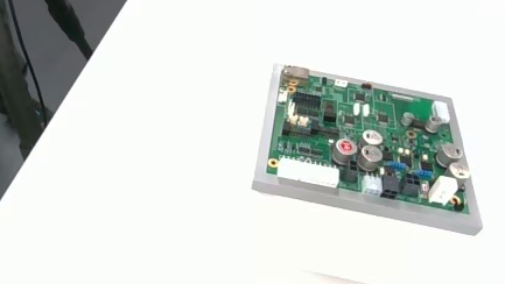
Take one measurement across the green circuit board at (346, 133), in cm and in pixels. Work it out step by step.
Real size ≈ 17.2 cm
Endpoints: (275, 118), (462, 158)
Size in pixels = √((462 − 275)² + (158 − 118)²) = 191 px
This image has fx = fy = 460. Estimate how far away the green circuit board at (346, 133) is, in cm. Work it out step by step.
Distance = focal length × real size / size in pixels = 460 × 17.2 / 191 = 41.4 cm
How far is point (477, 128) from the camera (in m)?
0.681
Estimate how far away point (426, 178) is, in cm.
41.0
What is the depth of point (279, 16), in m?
0.825
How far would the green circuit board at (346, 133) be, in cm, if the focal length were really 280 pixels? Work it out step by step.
Distance = focal length × real size / size in pixels = 280 × 17.2 / 191 = 25.2 cm
